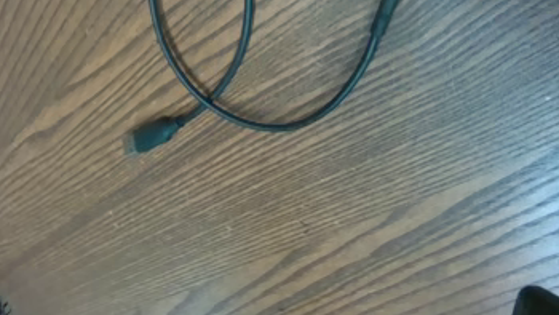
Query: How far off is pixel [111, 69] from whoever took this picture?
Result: 30.2 centimetres
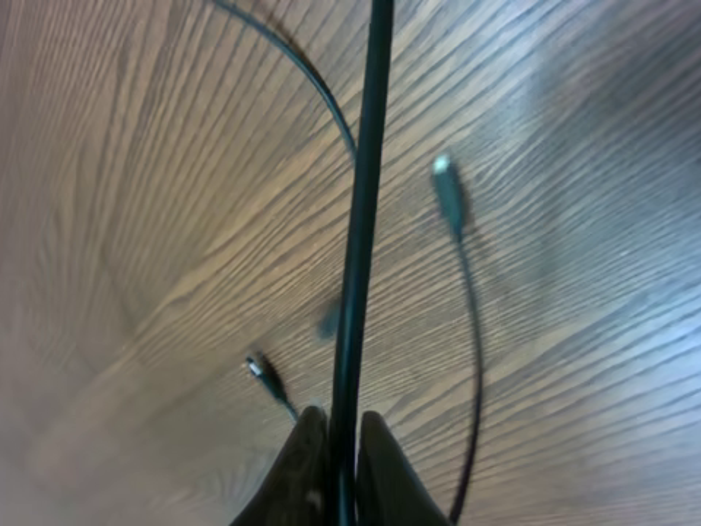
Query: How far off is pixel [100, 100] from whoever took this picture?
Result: 31.7 centimetres
